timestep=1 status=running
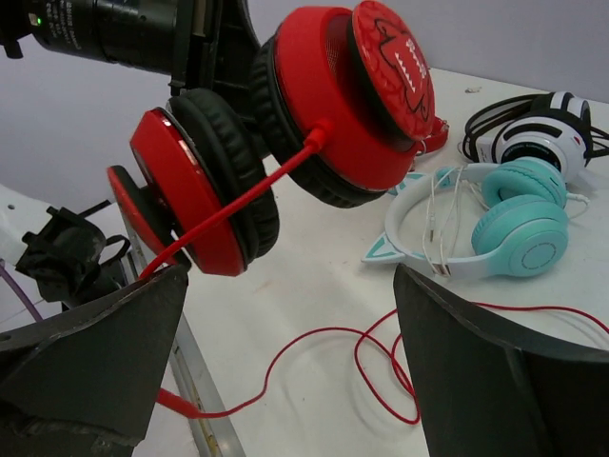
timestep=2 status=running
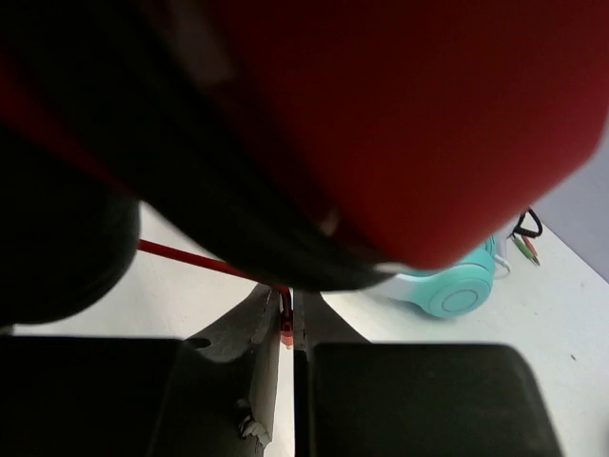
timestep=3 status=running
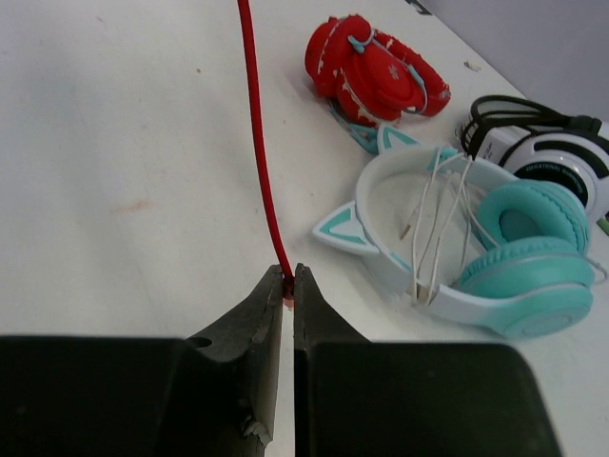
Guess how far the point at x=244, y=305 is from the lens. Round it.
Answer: Roughly 4 inches
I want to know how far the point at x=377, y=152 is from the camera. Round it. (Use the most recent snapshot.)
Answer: Roughly 15 inches
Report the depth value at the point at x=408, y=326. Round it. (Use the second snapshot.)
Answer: Roughly 14 inches
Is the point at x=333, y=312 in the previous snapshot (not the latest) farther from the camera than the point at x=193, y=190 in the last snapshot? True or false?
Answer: False
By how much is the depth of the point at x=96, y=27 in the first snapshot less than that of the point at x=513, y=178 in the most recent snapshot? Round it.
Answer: 3 inches
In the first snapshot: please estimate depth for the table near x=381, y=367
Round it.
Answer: Roughly 14 inches
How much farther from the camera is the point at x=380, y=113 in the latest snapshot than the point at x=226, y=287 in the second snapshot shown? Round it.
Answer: 3 inches
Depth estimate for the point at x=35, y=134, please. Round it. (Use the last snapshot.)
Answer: Roughly 11 inches
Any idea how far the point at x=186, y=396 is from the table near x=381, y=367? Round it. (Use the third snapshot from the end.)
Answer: Roughly 8 inches
